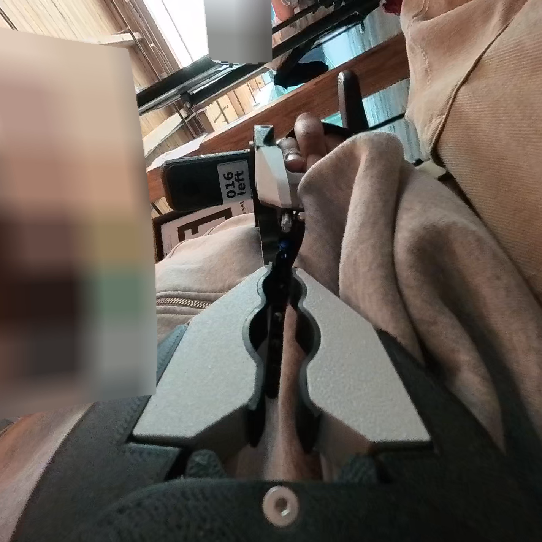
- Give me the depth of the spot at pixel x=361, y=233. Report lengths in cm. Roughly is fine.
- 11 centimetres.
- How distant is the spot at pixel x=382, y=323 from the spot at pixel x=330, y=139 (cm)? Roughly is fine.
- 18 centimetres.
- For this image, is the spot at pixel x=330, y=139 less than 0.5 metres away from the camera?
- Yes.
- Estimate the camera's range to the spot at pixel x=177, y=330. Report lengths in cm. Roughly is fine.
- 9 centimetres.
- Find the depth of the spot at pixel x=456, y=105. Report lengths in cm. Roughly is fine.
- 13 centimetres.
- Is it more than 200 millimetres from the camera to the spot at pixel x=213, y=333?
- No.
